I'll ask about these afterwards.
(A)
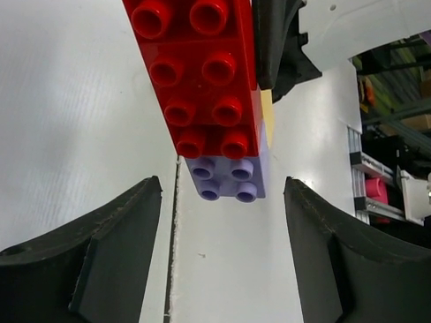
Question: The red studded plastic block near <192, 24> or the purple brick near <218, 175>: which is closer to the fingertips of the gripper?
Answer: The purple brick.

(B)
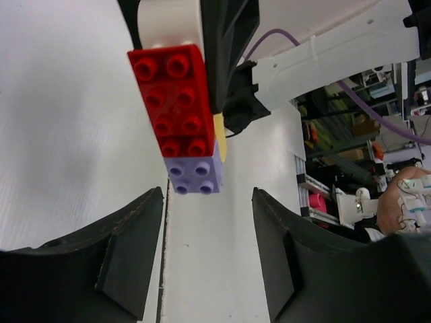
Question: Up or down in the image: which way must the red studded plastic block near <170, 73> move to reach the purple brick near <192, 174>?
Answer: Down.

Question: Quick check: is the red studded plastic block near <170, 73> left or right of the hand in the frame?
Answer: Left.

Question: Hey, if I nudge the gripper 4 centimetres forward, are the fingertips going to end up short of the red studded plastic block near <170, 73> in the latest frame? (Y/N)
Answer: N.

